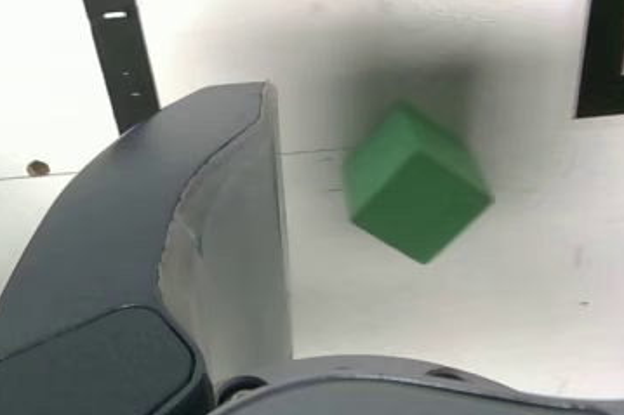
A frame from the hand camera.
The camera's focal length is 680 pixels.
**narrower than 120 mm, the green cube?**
yes

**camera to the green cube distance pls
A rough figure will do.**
roughly 250 mm

